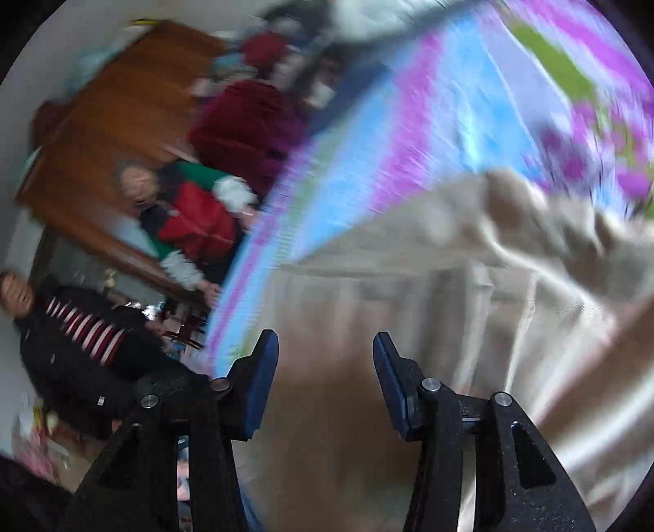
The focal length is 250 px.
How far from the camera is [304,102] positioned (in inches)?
39.87

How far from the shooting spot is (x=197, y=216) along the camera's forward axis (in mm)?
946

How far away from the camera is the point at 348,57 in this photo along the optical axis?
2.941 ft

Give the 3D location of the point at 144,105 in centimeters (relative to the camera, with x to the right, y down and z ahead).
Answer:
(-119.2, -109.5, 106.7)

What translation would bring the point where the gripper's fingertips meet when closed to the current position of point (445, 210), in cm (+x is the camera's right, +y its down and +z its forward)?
(9.6, -8.6, 5.6)

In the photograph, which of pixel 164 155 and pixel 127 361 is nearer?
pixel 127 361

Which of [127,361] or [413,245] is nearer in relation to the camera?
[413,245]

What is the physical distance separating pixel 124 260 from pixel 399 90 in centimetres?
165.3

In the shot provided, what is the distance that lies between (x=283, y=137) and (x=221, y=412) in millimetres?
1168

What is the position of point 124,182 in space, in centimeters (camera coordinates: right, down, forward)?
(-85.1, -38.0, 77.3)

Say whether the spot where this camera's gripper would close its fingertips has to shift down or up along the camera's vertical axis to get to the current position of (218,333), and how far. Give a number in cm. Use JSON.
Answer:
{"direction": "down", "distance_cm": 12.1}

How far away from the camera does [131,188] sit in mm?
790

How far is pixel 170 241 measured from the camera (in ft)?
3.29

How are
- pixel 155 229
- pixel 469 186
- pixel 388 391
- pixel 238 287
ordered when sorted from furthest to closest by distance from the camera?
pixel 155 229, pixel 238 287, pixel 469 186, pixel 388 391

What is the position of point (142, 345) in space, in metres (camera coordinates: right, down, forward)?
(-0.706, 0.280, 0.766)

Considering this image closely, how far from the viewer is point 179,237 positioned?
975 mm

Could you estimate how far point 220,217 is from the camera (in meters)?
0.98

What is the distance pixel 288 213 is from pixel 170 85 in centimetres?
159.5

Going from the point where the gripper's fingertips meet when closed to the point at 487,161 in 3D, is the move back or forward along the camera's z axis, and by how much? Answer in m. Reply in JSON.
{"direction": "forward", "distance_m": 0.073}

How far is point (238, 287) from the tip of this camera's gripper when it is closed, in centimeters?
57.2

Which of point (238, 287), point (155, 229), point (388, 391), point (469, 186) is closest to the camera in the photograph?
point (388, 391)

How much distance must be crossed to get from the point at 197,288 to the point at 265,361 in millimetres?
1199

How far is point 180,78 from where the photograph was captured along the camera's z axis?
113.3 centimetres

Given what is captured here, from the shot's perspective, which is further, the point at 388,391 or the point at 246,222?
the point at 246,222

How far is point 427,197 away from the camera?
0.664 feet

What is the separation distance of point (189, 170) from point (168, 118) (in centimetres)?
70.4

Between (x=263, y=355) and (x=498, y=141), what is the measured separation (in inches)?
11.33
